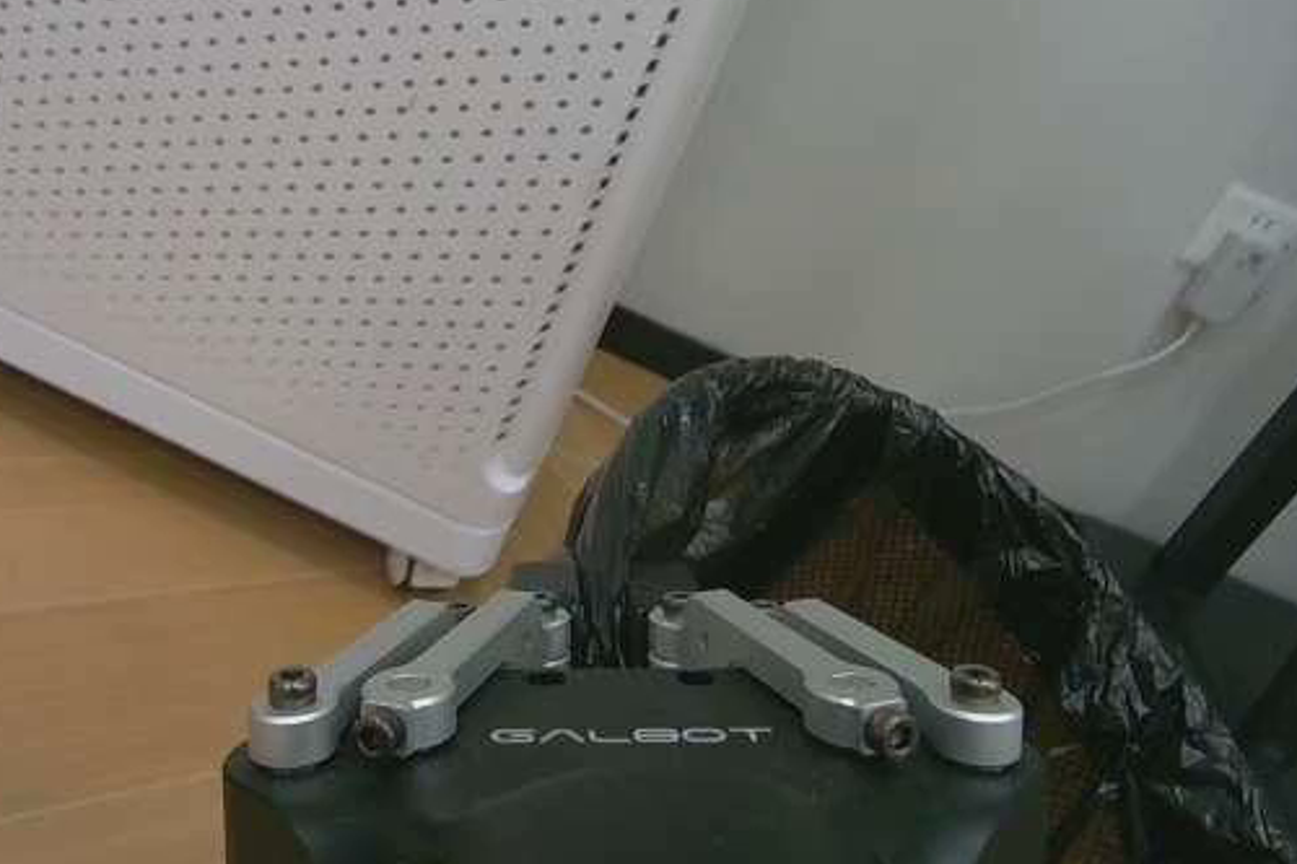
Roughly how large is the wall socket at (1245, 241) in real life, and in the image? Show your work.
Real span ≈ 12.1 cm
Opposite edges: (1196, 314), (1274, 201)
Span in the image = sqrt((1274 - 1196)^2 + (314 - 201)^2) = 137 px
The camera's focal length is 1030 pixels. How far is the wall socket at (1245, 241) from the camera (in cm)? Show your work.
Depth = focal length * real span / span in the image = 1030 * 12.1 / 137 = 91.0 cm
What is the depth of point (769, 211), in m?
1.06
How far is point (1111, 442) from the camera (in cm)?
106.5
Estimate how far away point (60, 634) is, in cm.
61.7
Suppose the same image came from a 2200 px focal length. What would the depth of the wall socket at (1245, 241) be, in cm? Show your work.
Depth = focal length * real span / span in the image = 2200 * 12.1 / 137 = 194.3 cm
